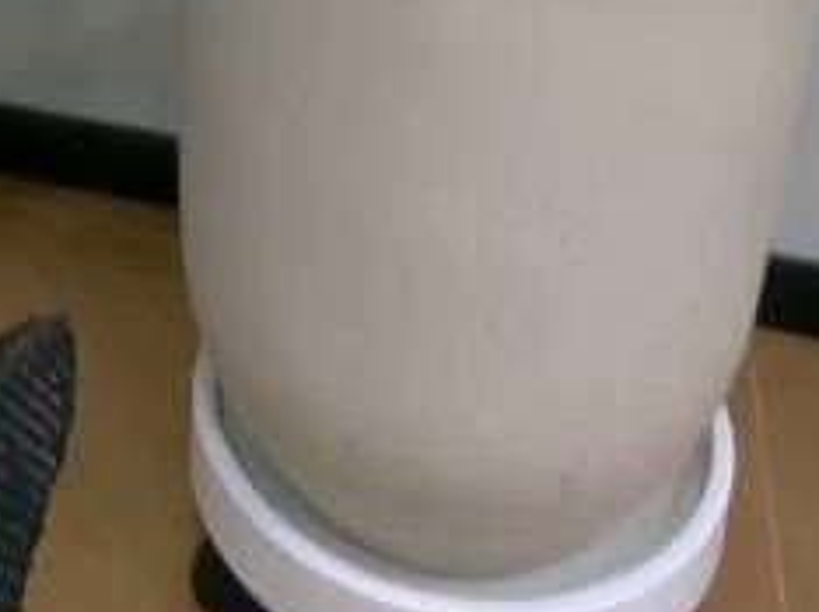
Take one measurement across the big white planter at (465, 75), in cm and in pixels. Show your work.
True size ≈ 34.8 cm
Edges: (185, 39), (795, 119)
Size in pixels = √((795 - 185)² + (119 - 39)²) = 615 px
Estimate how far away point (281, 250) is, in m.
0.625
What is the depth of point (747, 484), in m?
0.975
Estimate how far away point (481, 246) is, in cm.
58.0
